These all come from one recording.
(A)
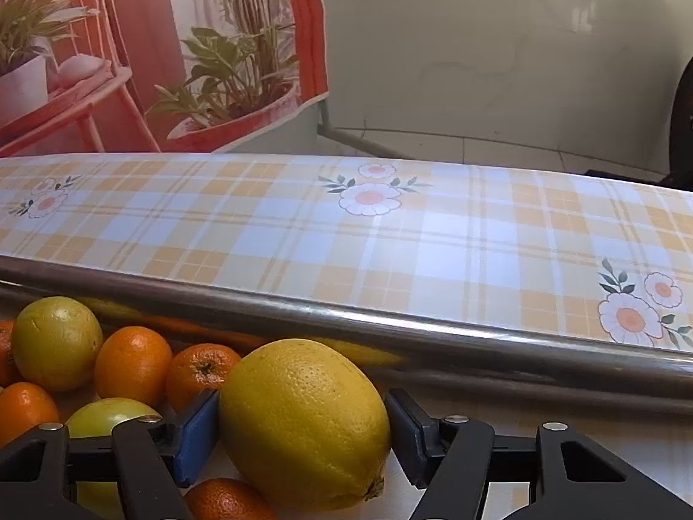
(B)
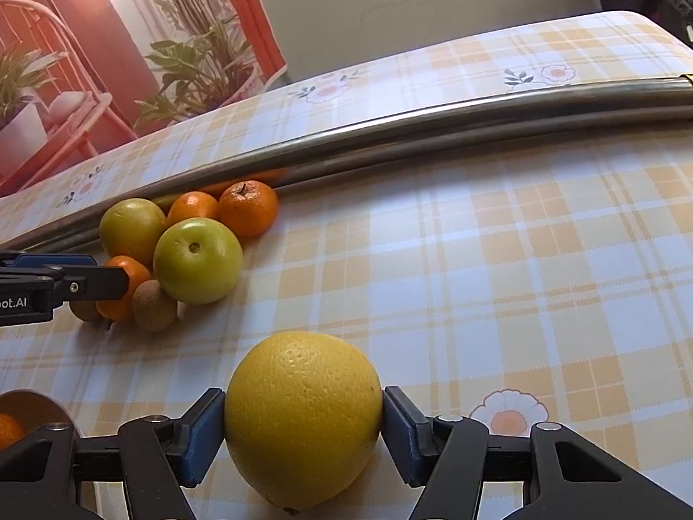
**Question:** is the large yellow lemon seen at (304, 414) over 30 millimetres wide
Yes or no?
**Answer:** yes

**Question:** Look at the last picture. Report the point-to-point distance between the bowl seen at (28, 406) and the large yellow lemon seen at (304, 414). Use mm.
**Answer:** 201 millimetres

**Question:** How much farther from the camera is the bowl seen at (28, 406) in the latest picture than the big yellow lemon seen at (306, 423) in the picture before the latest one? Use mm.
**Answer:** 114 millimetres

